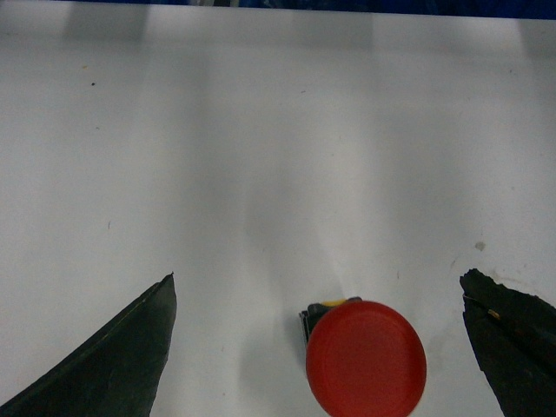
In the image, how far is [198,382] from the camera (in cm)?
17.1

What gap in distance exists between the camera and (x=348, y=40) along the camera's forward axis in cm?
23.7

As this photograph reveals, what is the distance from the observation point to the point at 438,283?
188 mm

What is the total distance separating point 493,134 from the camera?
8.58 inches

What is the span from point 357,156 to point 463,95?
3.37 inches

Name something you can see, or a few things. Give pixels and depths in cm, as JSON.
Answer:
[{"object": "red cap", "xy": [365, 358], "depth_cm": 10.7}]

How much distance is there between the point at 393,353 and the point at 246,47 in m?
0.208

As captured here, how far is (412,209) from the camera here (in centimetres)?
20.1

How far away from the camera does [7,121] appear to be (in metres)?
0.211

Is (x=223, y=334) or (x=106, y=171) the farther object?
(x=106, y=171)

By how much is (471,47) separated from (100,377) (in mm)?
278

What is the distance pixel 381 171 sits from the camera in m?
0.208

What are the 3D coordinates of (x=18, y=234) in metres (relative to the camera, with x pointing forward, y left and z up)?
(0.190, 0.146, -0.010)

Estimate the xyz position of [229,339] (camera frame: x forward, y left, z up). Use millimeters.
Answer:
(177, 28, -62)

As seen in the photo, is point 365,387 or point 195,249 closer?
point 365,387

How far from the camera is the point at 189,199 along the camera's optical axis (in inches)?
7.82

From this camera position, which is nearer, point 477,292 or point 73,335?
point 477,292

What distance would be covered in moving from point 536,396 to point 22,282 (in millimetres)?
220
